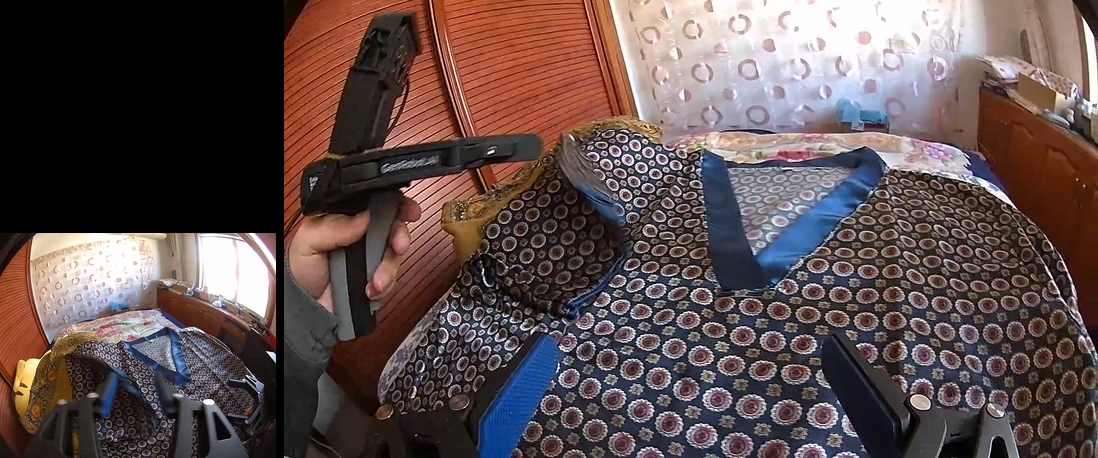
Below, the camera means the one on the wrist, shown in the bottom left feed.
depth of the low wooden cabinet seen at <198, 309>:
123 centimeters.
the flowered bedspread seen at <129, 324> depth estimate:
108 centimeters.
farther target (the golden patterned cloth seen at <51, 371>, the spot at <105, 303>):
The spot at <105, 303>.
